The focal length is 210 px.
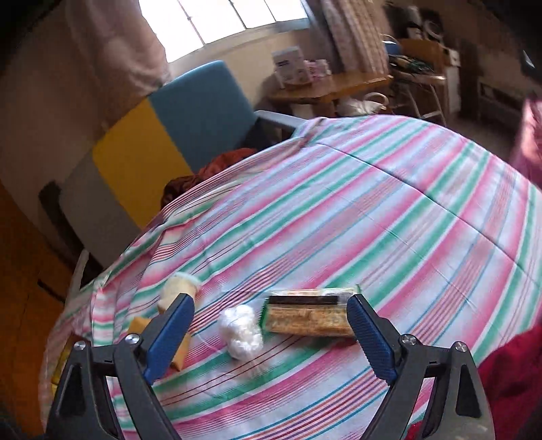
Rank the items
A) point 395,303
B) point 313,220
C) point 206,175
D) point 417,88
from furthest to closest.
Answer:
1. point 417,88
2. point 206,175
3. point 313,220
4. point 395,303

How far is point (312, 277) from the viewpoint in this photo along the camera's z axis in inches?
9.43

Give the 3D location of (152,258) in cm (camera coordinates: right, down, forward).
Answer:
(-22.6, 4.2, 35.6)

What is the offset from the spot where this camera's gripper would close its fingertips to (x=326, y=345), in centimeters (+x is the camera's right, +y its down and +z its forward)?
(5.5, 7.0, 5.1)

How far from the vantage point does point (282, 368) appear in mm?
180

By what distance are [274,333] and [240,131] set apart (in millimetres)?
838

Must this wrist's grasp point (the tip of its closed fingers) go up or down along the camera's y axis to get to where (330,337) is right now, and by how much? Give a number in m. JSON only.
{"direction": "down", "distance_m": 0.064}

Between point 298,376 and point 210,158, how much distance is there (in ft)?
2.825

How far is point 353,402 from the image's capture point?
130 mm

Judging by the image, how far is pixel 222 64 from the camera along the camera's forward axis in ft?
2.223

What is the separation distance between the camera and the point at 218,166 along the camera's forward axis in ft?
1.962

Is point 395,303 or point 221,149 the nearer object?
point 395,303

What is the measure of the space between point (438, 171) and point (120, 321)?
640 mm

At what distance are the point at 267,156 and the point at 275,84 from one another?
89.4cm

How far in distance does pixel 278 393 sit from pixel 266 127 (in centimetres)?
93.3

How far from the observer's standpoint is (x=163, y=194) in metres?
0.615

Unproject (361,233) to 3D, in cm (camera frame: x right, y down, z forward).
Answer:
(11.8, -0.4, 25.0)

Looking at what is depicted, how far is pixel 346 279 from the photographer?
0.220m

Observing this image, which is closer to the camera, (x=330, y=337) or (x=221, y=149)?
(x=330, y=337)

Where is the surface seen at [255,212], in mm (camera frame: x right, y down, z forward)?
(-24, -42, 356)

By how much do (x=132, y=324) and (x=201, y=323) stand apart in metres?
0.095

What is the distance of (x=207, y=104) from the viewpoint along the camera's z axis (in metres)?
0.727

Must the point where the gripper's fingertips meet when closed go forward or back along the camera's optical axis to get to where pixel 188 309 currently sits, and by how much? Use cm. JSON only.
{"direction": "back", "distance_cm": 2.1}

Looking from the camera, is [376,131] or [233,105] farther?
[233,105]

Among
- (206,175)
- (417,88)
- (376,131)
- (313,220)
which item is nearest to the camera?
(313,220)

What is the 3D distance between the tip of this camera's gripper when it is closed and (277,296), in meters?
0.092

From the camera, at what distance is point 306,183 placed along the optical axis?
356 mm
